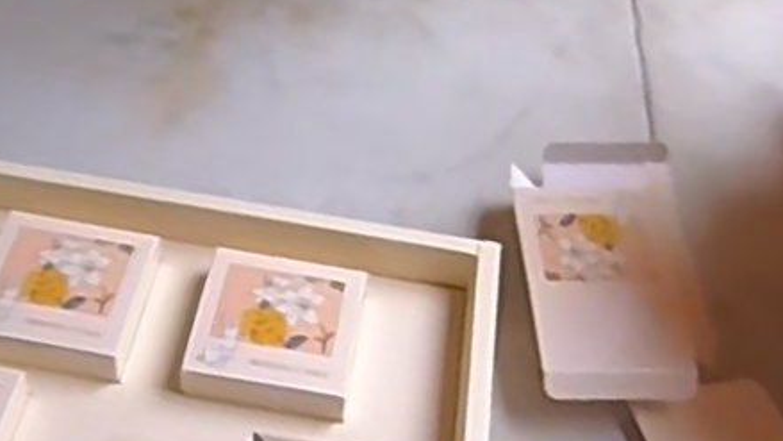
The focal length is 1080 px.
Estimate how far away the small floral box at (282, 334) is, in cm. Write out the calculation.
Opposite edges: (191, 324), (353, 352)
Physical size ≈ 8.8 cm
Size in pixels = √((353 − 191)² + (352 − 324)²) = 164 px
Depth = focal length × physical size / size in pixels = 1080 × 8.8 / 164 = 58.0 cm
